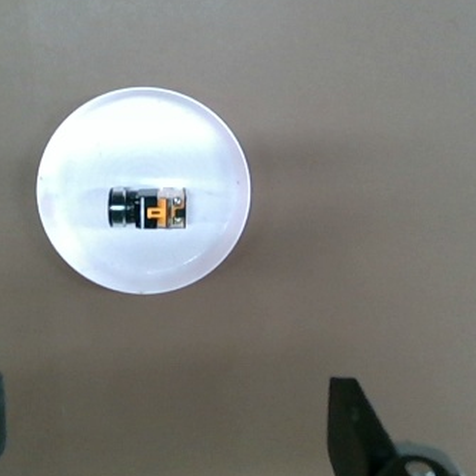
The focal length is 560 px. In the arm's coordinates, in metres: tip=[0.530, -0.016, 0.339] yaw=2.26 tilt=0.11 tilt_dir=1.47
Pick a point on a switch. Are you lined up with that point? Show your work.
Switch: pixel (147, 209)
Where the gripper would land: (162, 183)
Offset right in the picture ≈ -0.013 m
Offset up in the picture ≈ -0.017 m
Picture right, in the arm's axes = (cos(yaw), sin(yaw)) = (cos(2.26), sin(2.26)) = (-0.636, 0.772)
Picture up, in the arm's axes = (-sin(yaw), cos(yaw)) = (-0.772, -0.636)
Move = offset right · picture right + offset up · picture up = -0.013 · (-0.636, 0.772) + (-0.017) · (-0.772, -0.636) = (0.021, 0.001) m
Target = tip + move = (0.530, -0.016) + (0.021, 0.001) = (0.551, -0.015) m
Length of the move = √(0.021² + 0.001²) = 0.021 m
Lined up (within 0.02 m)? 0.021 ≥ 0.02, so no
